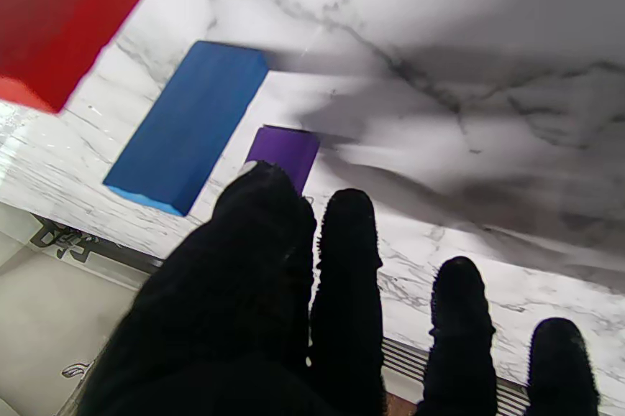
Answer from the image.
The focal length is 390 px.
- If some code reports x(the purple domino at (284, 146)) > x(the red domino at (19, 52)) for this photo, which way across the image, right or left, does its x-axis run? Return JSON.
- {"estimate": "right"}
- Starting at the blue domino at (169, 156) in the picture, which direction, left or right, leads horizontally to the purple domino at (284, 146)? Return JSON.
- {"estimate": "right"}
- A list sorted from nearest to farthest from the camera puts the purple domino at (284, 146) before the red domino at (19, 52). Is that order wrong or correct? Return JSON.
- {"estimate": "wrong"}
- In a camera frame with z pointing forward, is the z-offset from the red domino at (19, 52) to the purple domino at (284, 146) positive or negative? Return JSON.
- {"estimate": "positive"}
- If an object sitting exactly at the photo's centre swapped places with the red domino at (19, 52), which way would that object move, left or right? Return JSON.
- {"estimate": "left"}
